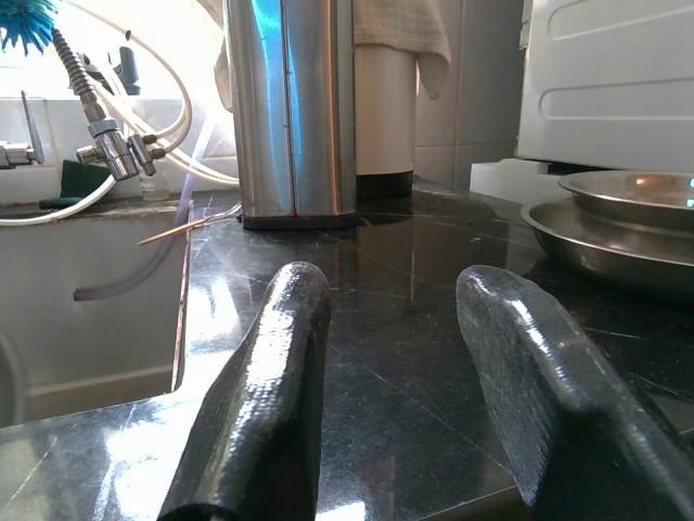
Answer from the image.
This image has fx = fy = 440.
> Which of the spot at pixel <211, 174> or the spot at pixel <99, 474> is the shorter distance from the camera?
the spot at pixel <99, 474>
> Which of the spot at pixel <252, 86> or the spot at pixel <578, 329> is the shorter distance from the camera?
the spot at pixel <578, 329>
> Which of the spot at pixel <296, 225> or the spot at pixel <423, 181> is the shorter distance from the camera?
the spot at pixel <296, 225>
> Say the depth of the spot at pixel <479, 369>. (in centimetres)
approx. 9.3 cm
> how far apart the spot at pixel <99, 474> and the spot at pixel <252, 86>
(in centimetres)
approx. 32.0 cm
